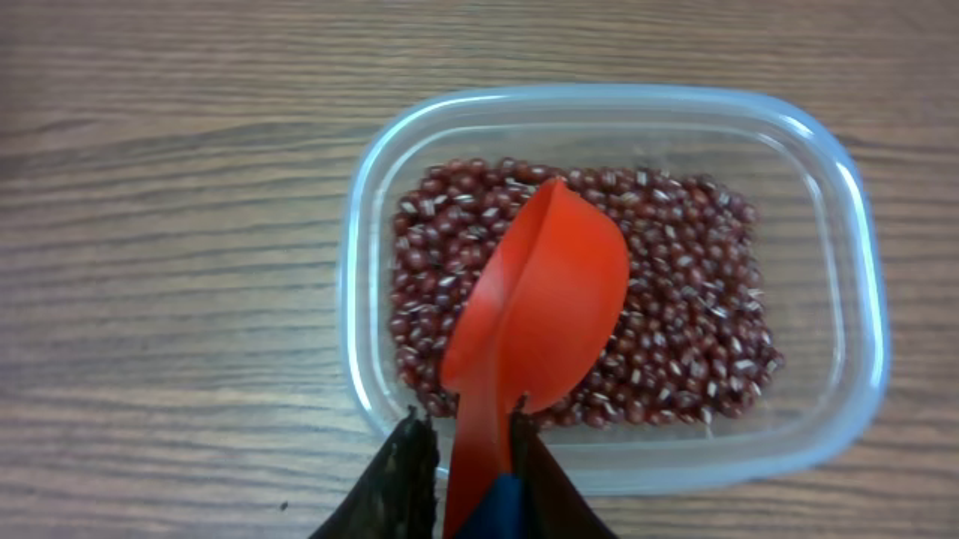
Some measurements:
how much to nudge the hand left or right for the bowl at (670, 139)
Report lengths in cm. Maybe 8.8cm right.
I'm the arm. In my wrist camera, how far is the bowl above or below where I'm pointing in cm? Approximately 3.2cm up.
Along the direction of approach, how far does the bowl lie ahead of the tips in cm? About 15.6cm.
